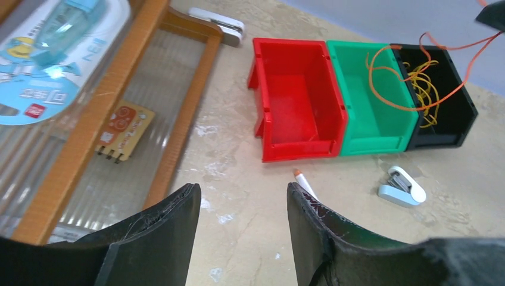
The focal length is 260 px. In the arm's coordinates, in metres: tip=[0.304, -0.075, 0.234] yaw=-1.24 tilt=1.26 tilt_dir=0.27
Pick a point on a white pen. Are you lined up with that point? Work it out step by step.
White pen: at (299, 175)
Going straight down, the gripper lands at: (216, 230)
Error right in the picture ≈ 0.119 m
Error up in the picture ≈ 0.083 m
Picture right, in the arm's axes = (cos(yaw), sin(yaw)) = (cos(-1.24), sin(-1.24)) = (0.325, -0.946)
Picture up, in the arm's axes = (-sin(yaw), cos(yaw)) = (0.946, 0.325)
Move = error right × picture right + error up × picture up = 0.119 × (0.325, -0.946) + 0.083 × (0.946, 0.325) = (0.117, -0.086) m
Goal = tip + move = (0.304, -0.075) + (0.117, -0.086) = (0.421, -0.161) m
Length of the move = √(0.117² + (-0.086)²) = 0.145 m
Lined up (within 0.02 m)? 0.145 ≥ 0.02, so no
